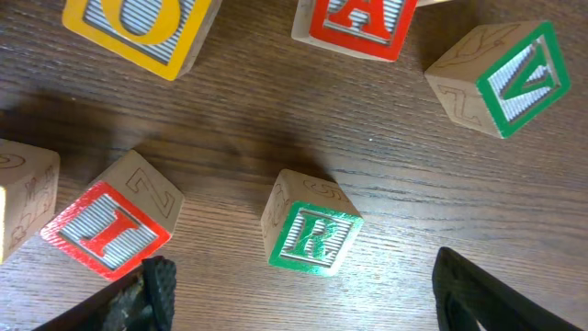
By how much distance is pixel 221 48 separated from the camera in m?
0.111

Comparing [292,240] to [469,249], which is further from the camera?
[469,249]

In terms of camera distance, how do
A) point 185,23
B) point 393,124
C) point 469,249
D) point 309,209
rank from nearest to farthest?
point 185,23
point 309,209
point 393,124
point 469,249

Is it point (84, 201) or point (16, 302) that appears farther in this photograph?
point (16, 302)

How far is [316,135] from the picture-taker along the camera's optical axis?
0.429 feet

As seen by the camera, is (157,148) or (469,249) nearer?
(157,148)

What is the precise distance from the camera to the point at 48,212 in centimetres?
11.6

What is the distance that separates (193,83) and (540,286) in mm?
249

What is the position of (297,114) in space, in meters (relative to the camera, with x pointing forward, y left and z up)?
(0.126, -0.001, 0.022)

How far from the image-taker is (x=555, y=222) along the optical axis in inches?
7.03

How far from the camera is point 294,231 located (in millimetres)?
112

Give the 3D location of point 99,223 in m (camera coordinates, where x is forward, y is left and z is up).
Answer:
(0.097, 0.064, -0.019)

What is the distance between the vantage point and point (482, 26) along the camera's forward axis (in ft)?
0.393

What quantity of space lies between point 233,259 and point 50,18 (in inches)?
4.69

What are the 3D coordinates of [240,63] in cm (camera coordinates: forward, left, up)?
(11.4, 2.1, 3.9)

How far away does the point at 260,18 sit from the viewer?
0.109m

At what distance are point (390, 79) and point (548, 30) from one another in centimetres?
5.3

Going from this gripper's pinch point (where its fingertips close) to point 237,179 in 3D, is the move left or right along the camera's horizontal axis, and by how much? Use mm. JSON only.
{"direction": "left", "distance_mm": 24}

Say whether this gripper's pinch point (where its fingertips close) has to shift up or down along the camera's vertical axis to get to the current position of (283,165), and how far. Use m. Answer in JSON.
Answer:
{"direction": "up", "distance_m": 0.034}

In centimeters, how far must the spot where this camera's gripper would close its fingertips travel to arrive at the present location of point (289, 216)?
2.1

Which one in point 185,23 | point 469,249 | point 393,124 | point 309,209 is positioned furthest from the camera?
point 469,249

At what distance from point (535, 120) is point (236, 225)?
157 mm

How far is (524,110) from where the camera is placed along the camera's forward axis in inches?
4.29

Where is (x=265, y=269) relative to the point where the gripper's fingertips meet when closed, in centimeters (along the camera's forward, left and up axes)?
(5.9, 1.4, -2.0)

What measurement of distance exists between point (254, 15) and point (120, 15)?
47mm

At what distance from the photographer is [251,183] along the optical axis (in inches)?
5.28

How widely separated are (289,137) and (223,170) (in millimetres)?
32
